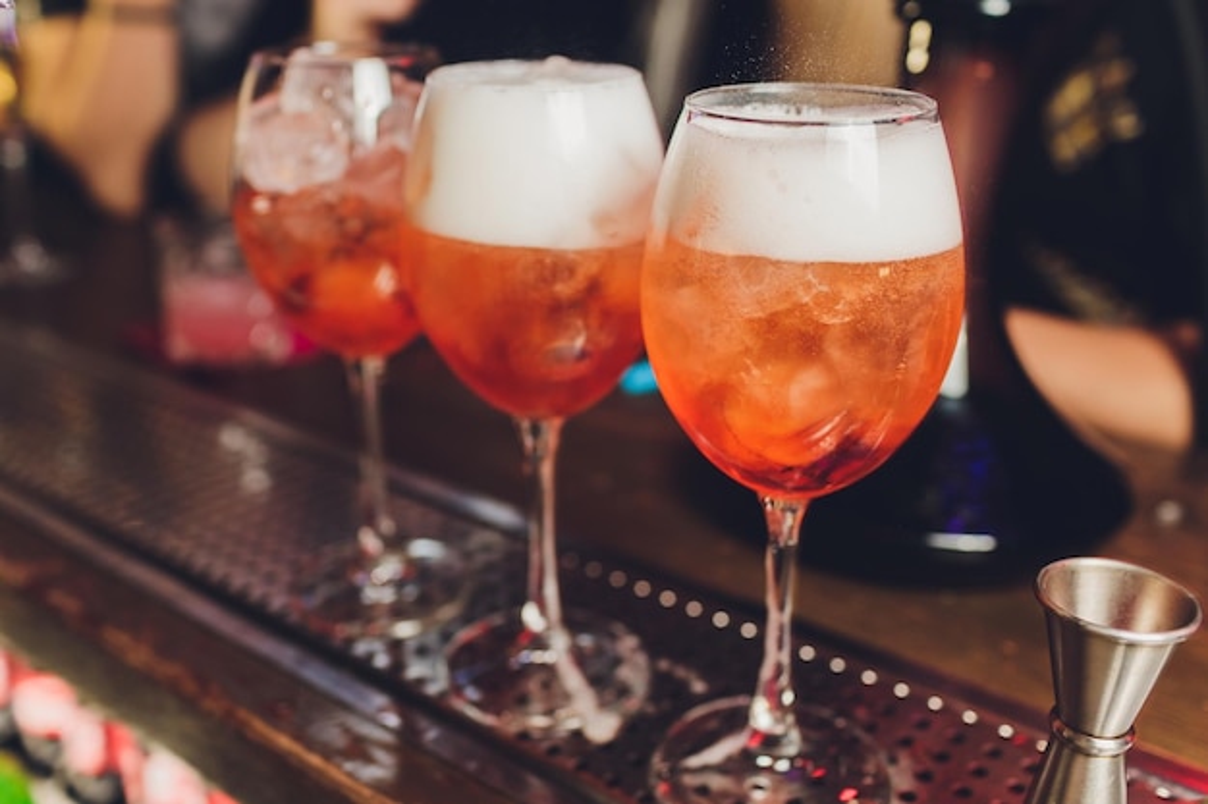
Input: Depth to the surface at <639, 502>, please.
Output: 30.1 inches
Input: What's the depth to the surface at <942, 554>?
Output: 26.1 inches
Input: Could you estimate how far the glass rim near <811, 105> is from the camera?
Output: 21.0 inches
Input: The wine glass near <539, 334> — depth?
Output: 22.9 inches
